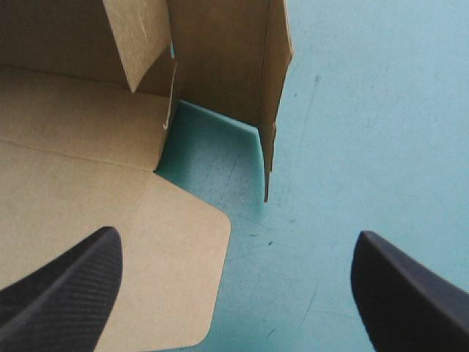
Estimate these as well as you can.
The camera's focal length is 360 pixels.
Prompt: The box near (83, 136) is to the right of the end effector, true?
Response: no

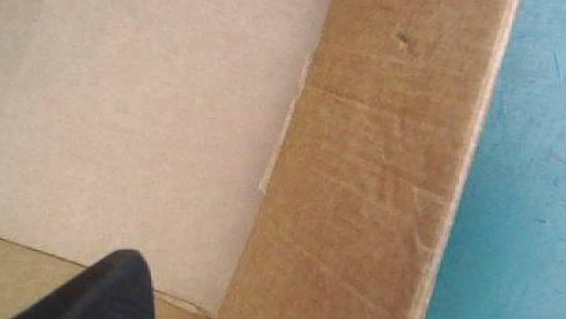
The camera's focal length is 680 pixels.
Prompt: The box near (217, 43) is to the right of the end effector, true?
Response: no

